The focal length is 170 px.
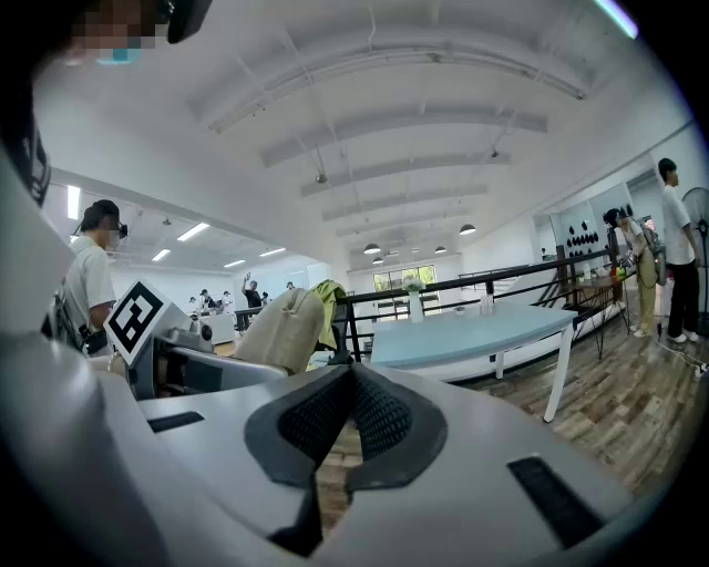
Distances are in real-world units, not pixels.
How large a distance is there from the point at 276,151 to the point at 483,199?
6052 millimetres

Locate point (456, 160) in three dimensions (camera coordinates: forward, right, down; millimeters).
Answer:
(3147, 2509, -2891)

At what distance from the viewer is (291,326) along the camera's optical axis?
4.93 inches

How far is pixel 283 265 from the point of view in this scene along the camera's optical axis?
19.585 feet

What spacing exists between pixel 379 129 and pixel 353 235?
4154 mm

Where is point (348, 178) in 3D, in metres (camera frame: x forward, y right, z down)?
(3.652, -0.114, -2.410)

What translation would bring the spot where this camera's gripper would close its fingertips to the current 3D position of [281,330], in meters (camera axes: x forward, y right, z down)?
(0.016, -0.049, -0.013)

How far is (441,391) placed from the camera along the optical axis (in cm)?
6.8

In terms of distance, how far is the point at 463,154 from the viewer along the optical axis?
2972 millimetres

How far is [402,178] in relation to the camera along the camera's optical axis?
3883 millimetres

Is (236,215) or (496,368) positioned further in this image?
(236,215)

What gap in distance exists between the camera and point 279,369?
104mm

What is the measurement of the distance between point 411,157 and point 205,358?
14.450 feet

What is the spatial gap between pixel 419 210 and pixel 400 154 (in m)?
2.589

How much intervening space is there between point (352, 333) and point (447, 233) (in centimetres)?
683.0

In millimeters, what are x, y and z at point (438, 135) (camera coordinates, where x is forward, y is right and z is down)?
(2503, 1693, -2869)

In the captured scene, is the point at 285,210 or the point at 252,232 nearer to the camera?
the point at 252,232

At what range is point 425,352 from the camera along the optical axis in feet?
2.189

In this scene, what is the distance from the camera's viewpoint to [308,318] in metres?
0.134

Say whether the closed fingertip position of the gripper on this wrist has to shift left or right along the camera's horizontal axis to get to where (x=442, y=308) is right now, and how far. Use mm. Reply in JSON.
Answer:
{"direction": "right", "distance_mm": 886}

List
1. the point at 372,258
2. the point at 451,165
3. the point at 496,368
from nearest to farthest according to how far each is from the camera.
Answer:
the point at 496,368, the point at 451,165, the point at 372,258

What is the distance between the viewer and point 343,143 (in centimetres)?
258.3

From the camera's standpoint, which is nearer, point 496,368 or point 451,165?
point 496,368

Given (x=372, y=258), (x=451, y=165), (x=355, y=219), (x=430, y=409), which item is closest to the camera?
(x=430, y=409)

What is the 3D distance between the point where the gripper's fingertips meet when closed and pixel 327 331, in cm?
135.2

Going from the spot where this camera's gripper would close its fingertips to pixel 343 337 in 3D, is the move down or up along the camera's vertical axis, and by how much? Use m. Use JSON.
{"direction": "down", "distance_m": 0.450}

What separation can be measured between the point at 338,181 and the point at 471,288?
6.082 meters
